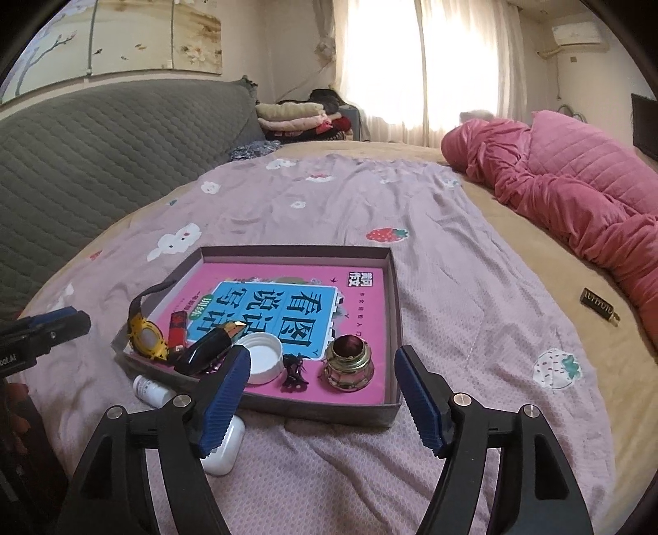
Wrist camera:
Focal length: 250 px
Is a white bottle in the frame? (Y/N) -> Y.
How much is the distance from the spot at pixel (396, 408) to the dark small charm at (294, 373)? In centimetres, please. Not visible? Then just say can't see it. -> 8.8
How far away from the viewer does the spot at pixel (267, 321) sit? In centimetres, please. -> 27.4
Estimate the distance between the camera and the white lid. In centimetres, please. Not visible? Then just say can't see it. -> 22.3
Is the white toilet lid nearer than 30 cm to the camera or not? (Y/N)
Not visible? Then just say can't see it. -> can't see it
